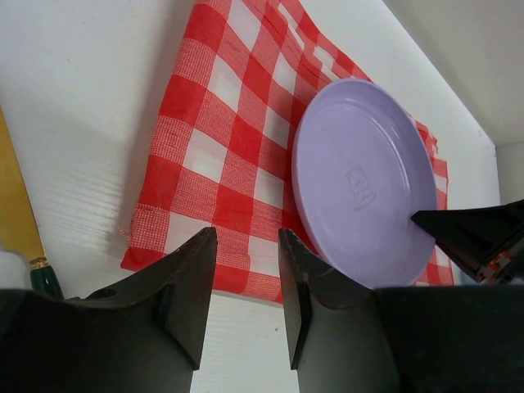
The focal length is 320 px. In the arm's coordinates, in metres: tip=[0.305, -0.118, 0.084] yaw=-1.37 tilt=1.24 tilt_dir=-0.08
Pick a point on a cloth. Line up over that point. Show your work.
Cloth: pixel (255, 59)
Where the gripper would land: (177, 250)
Gap right in the image ≈ 0.042 m
Gap up in the image ≈ 0.150 m
Image right, in the arm's axes = (cos(yaw), sin(yaw)) = (cos(-1.37), sin(-1.37)) = (0.199, -0.980)
Image up, in the arm's axes = (-sin(yaw), cos(yaw)) = (0.980, 0.199)
Move = gap right × image right + gap up × image up = 0.042 × (0.199, -0.980) + 0.150 × (0.980, 0.199) = (0.155, -0.011) m
New position = tip + move = (0.305, -0.118) + (0.155, -0.011) = (0.460, -0.129) m
Distance to move = √(0.155² + (-0.011)²) = 0.155 m
Lined up to begin with (within 0.02 m)? 0.155 ≥ 0.02, so no
